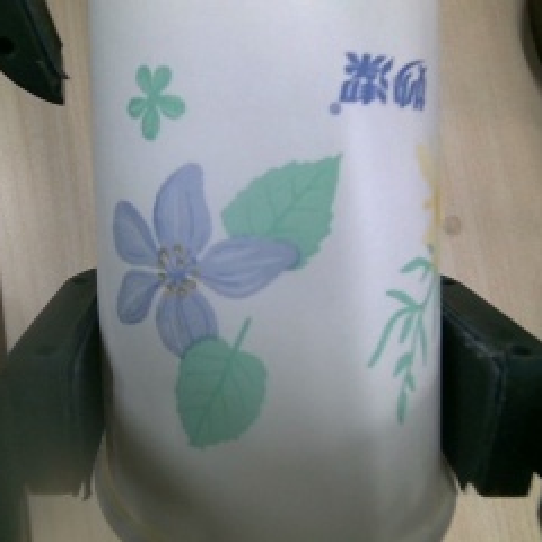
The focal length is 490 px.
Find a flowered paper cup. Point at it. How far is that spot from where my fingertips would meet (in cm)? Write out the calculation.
Where the fingertips would meet: pixel (252, 299), depth: about 11.2 cm
Flowered paper cup: pixel (265, 98), depth: about 5.0 cm
Forward = object depth - fingertip depth = 5.0 - 11.2 = -6.2 cm
Right of the fingertips: about -0.4 cm
Down from the fingertips: about -2.4 cm
Distance = sqrt(forward^2 + right^2 + down^2) = sqrt((-6.2)^2 + (-0.4)^2 + (-2.4)^2) = 6.7 cm
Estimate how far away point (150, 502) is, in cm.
6.1
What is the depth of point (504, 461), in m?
0.062
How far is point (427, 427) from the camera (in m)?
0.061
